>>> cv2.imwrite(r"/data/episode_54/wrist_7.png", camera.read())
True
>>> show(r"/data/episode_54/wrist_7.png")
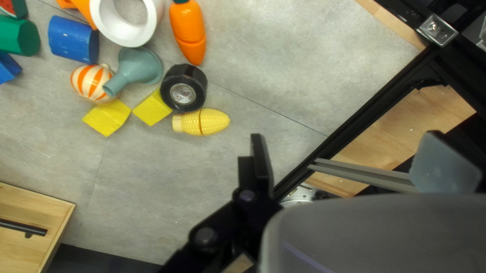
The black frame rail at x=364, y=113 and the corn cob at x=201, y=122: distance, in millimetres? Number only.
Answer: 220
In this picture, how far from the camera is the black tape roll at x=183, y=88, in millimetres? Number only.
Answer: 329
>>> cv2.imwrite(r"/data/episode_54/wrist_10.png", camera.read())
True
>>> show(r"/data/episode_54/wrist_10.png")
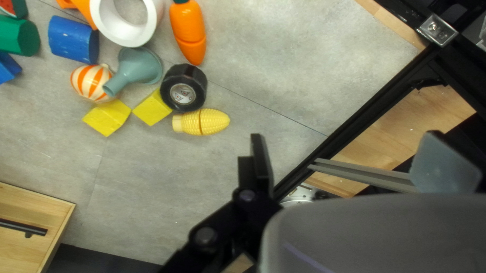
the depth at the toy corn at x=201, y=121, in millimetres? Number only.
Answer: 362
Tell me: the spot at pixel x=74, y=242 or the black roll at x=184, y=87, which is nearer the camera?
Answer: black roll at x=184, y=87
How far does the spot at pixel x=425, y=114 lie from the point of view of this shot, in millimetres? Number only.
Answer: 379
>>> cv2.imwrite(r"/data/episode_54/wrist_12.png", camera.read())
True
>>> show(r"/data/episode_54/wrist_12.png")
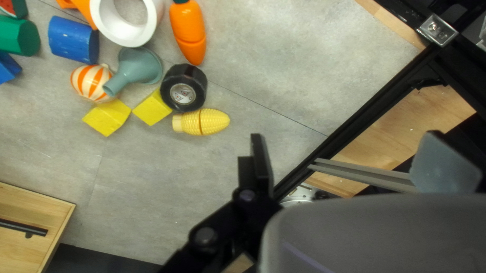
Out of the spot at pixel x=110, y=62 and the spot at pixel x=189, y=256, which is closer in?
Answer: spot at pixel x=189, y=256
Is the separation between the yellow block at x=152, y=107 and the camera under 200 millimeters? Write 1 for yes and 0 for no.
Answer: 0
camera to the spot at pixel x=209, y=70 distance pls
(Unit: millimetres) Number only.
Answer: 345
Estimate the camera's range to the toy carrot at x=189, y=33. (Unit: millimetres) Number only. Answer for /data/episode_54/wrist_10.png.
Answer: 280
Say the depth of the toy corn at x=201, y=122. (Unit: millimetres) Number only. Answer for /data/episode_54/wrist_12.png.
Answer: 362
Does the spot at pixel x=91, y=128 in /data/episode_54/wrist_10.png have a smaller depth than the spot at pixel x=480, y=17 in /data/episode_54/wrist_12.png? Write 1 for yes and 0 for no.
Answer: 0
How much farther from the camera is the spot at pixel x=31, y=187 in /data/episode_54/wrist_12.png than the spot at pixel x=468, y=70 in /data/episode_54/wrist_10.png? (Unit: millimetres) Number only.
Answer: 254
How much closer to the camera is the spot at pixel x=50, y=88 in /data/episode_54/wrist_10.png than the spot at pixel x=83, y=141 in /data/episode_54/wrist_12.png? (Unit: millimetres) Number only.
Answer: 68
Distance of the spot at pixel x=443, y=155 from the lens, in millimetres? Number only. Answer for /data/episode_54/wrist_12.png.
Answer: 130
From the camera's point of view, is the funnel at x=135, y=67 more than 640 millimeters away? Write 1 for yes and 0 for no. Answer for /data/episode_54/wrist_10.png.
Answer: 0
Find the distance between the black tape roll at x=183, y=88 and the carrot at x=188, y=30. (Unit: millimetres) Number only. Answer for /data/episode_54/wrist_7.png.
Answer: 72
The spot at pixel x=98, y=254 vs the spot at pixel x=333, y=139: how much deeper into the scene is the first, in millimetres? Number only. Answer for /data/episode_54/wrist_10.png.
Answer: 307
